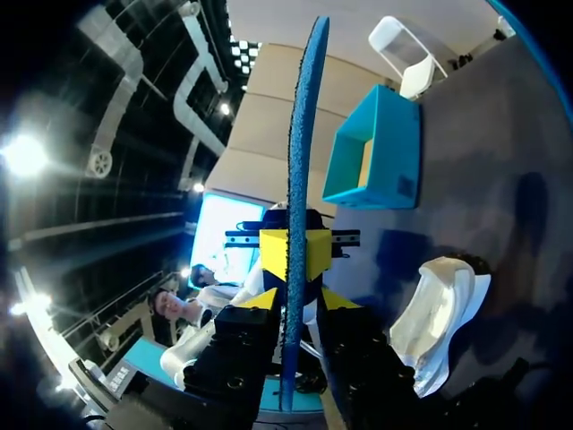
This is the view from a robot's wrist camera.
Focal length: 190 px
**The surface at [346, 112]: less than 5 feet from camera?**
no

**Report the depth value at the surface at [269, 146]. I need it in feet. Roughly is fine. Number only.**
7

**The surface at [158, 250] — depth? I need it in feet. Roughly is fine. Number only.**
14

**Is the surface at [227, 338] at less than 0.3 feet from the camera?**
yes

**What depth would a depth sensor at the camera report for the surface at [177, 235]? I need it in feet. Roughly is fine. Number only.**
16

